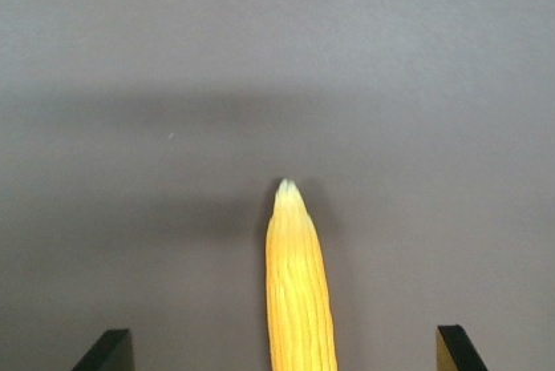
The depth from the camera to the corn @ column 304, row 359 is 15.1 inches.
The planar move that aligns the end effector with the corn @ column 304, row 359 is 0.0 inches right and 4.9 inches down.
